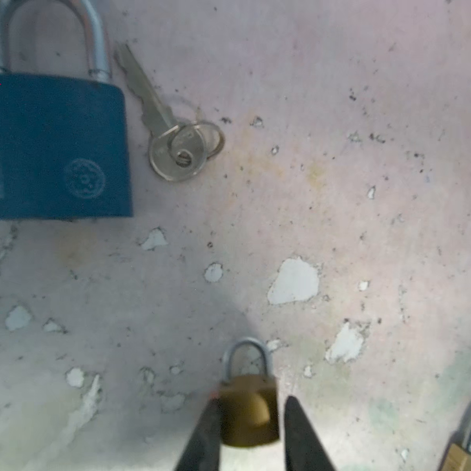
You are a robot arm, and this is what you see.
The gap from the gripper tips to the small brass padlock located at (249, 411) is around 8mm.
